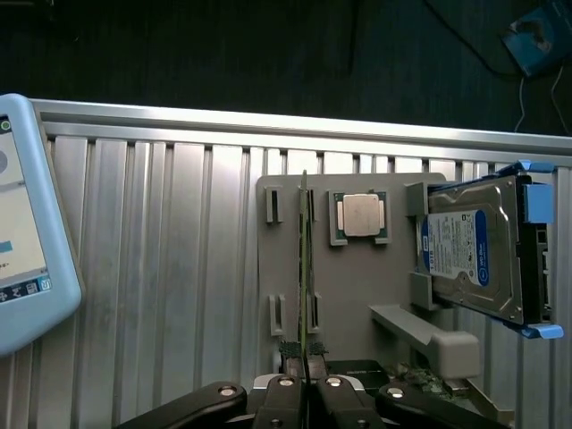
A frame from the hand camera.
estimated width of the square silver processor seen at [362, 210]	5.0 cm
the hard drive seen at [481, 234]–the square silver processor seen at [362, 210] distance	11.9 cm
